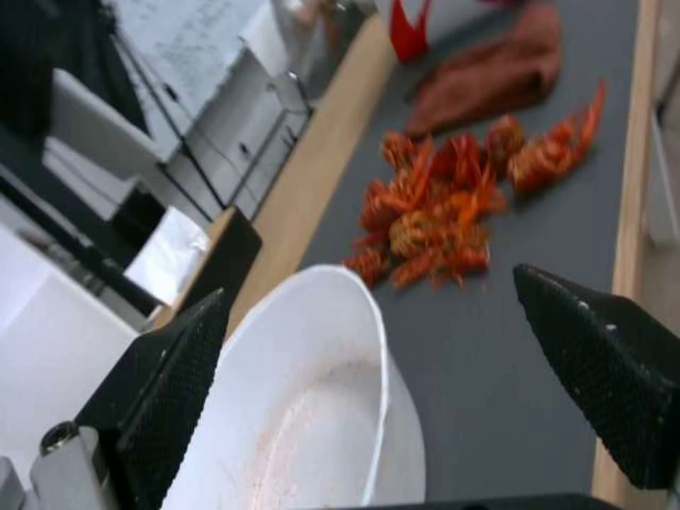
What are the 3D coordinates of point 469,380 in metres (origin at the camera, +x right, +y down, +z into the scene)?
(0.101, 0.073, 0.270)

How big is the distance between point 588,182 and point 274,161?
2.74m

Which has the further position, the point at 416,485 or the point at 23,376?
the point at 23,376

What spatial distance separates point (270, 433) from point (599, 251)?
314 millimetres

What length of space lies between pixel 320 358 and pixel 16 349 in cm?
48.9

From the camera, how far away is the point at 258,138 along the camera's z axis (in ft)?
10.95

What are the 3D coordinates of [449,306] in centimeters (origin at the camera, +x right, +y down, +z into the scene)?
(9.9, 3.5, 31.3)

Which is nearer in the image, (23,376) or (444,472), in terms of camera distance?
(444,472)

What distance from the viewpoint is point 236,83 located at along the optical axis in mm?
3086

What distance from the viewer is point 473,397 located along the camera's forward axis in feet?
0.86

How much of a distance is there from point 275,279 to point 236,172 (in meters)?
2.90

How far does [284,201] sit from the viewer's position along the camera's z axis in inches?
24.57

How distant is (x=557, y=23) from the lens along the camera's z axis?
1.333 feet

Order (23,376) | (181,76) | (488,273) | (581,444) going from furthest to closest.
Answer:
1. (181,76)
2. (23,376)
3. (488,273)
4. (581,444)

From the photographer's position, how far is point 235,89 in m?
3.11

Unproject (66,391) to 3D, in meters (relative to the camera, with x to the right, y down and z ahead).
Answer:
(-0.441, 0.166, 0.558)

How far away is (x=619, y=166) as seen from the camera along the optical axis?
11.30 inches

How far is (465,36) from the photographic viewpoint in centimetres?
53.8

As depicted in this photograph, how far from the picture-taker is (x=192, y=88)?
2.87 metres

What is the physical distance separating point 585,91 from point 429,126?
17.2 centimetres

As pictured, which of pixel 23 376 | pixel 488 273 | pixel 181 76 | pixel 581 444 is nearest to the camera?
pixel 581 444

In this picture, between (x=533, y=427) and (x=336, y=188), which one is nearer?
(x=533, y=427)

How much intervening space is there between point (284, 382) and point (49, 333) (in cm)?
43.8
